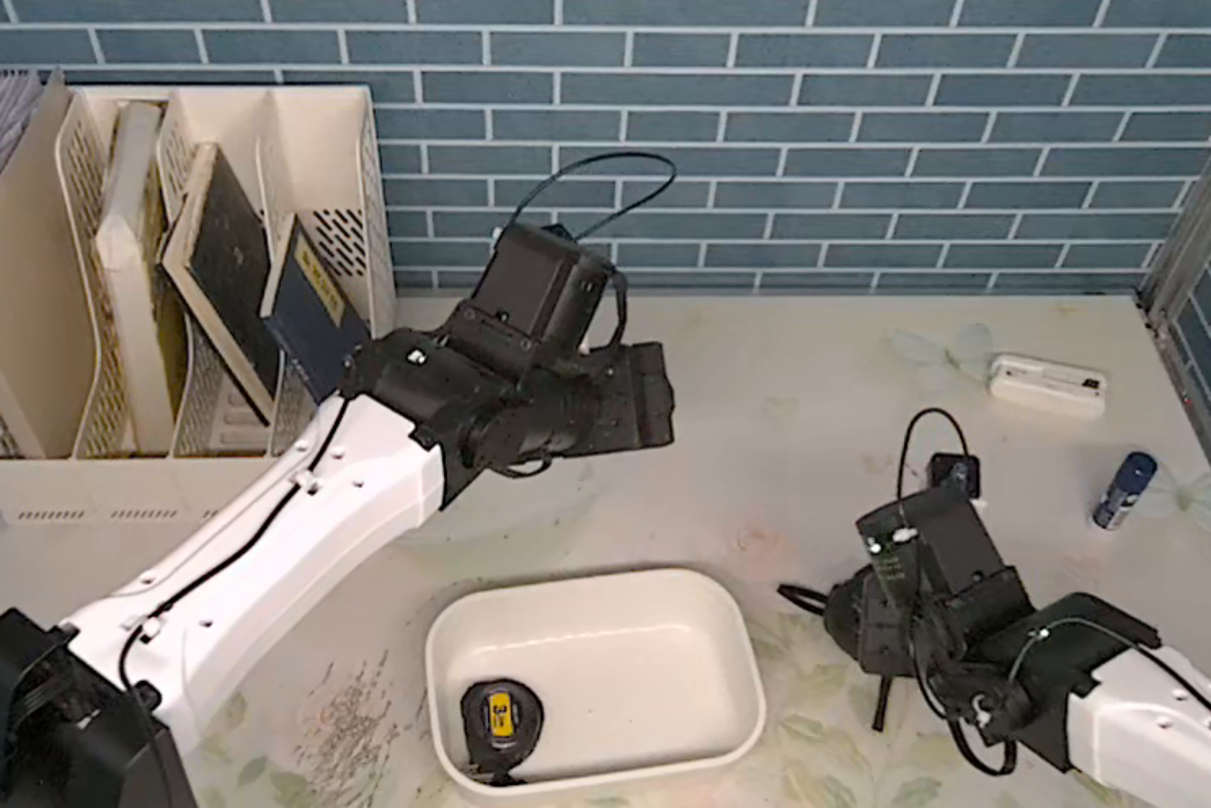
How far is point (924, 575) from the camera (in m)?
0.67
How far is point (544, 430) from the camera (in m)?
0.68
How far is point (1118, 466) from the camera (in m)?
1.01
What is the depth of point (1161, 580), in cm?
104.2
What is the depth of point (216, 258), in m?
1.01
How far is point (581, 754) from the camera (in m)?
0.92
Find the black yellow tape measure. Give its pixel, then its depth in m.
(501, 717), 0.905 m
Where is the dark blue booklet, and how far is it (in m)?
(312, 319), 1.069 m
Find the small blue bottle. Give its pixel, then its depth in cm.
(1138, 470), 98.8 cm
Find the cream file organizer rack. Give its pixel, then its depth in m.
(146, 301), 0.934 m
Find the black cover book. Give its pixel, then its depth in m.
(219, 265), 1.010 m
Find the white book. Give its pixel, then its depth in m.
(134, 250), 0.899 m
